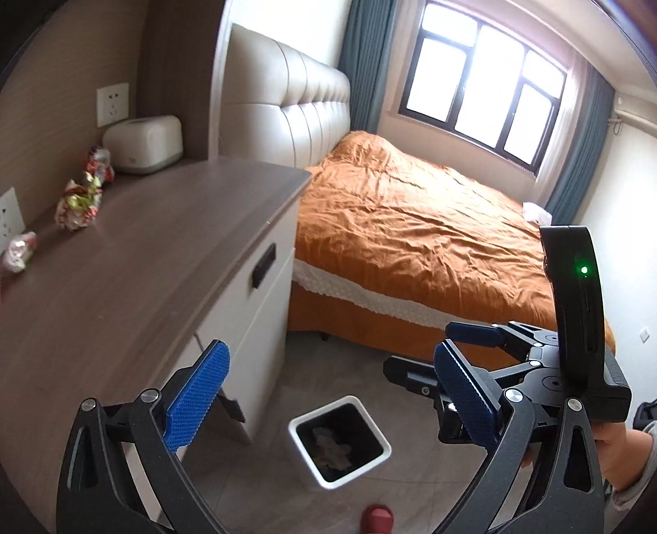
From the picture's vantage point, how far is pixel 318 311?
87.6 centimetres

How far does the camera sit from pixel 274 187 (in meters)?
0.346

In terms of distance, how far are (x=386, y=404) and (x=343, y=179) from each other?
39.20 inches

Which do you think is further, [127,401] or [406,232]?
[406,232]

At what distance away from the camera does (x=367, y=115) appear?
74.06 inches

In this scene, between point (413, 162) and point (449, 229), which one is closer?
point (449, 229)

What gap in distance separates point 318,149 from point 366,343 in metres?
0.908

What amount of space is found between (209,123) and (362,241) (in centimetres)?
53.8

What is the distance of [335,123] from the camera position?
4.417ft

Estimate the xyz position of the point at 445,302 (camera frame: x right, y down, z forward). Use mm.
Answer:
(363, 83, 719)

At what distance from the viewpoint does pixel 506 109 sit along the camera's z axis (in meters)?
1.606

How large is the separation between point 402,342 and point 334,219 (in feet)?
1.671

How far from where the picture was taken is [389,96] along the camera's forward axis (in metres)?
1.823

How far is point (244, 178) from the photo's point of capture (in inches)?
14.11

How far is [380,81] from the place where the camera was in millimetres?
1670

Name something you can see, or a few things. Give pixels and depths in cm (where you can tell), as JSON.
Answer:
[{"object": "orange-covered bed", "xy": [411, 229], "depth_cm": 88.8}, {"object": "pale wrapper", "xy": [19, 250]}, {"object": "white square trash bin", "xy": [357, 401], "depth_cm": 61.4}, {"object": "cream tissue box", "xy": [144, 141], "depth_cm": 28.9}]

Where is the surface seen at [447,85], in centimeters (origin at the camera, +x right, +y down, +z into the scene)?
(110.6, -176.2, 165.7)

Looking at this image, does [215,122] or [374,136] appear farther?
[374,136]
